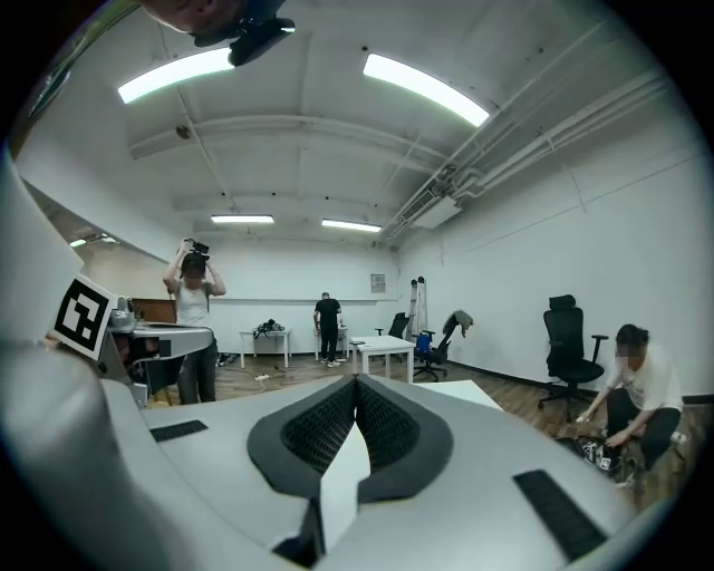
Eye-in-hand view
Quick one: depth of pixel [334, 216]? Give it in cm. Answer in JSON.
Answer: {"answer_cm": 368.7}
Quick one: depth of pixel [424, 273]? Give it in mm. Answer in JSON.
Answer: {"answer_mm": 3843}
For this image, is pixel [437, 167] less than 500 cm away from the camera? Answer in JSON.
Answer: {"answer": true}
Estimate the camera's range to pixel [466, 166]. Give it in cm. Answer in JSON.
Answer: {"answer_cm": 194.1}
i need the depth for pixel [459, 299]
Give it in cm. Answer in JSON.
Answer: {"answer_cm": 288.0}
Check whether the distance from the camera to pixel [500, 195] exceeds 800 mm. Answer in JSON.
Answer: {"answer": true}
